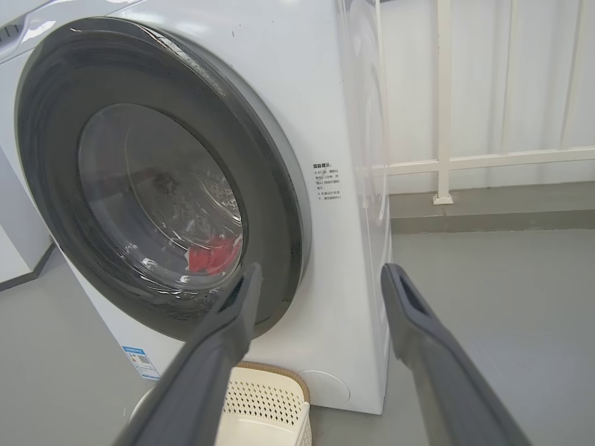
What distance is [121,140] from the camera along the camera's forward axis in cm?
48.5

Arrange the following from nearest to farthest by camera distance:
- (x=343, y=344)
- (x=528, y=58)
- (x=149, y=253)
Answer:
(x=343, y=344) → (x=149, y=253) → (x=528, y=58)

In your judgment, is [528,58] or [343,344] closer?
[343,344]

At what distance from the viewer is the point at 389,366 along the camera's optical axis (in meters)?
0.646

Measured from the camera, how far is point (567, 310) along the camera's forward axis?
26.75 inches

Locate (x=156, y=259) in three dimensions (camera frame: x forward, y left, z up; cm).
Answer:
(57.1, 26.5, -6.9)

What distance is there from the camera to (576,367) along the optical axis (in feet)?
1.786

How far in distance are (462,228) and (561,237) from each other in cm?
30.9

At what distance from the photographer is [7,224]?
5.046 feet

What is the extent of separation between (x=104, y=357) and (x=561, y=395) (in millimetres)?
1147

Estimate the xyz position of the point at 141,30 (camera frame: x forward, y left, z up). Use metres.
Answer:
(0.308, 0.151, 0.187)

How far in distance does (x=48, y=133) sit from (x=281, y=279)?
38.8cm

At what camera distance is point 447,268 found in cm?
93.6

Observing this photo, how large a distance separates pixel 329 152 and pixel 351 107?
5.5 cm

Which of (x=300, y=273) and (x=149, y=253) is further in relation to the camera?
(x=149, y=253)

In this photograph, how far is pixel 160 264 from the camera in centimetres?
56.7

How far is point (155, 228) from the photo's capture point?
596 mm

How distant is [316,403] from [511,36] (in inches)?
49.34

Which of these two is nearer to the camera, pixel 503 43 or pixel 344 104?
pixel 344 104

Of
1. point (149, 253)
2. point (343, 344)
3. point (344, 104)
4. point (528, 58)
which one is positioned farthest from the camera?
point (528, 58)

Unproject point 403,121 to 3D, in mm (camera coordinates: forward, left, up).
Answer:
(1206, -418, 400)

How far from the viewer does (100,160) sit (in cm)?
50.3

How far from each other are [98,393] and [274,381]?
549 millimetres
